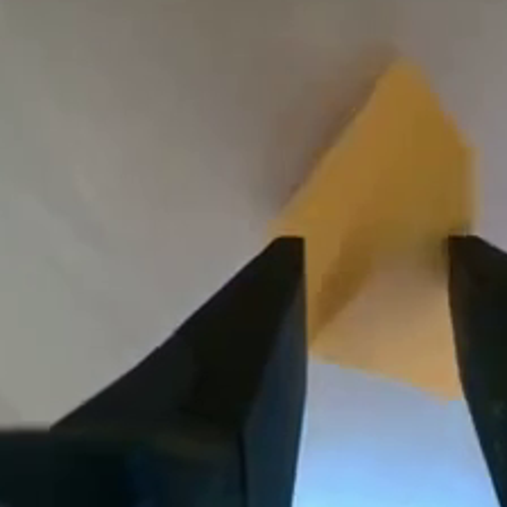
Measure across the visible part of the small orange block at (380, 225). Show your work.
Actual size ≈ 3.4 cm
Edge pixels: (280, 217), (465, 233)
Size in the image = √((465 − 280)² + (233 − 217)²) = 186 px
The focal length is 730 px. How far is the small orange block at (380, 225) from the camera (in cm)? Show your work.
Distance from the camera = focal length × actual size ÷ size in the image = 730 × 3.4 ÷ 186 = 13.3 cm
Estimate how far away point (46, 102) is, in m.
0.121
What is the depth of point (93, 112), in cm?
12.2
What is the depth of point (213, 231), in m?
0.137
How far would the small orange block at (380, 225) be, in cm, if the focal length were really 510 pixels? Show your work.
Distance from the camera = focal length × actual size ÷ size in the image = 510 × 3.4 ÷ 186 = 9.3 cm
